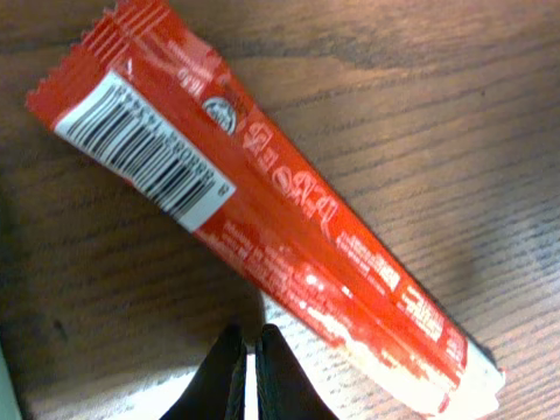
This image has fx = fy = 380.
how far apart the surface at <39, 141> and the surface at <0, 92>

1.1 centimeters

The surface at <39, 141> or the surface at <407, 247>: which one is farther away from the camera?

The surface at <407, 247>

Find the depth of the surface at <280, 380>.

6.4 centimeters

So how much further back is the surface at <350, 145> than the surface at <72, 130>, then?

2.6 centimeters

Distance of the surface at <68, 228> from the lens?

7.6 centimeters

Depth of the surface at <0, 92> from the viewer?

6.7 centimeters

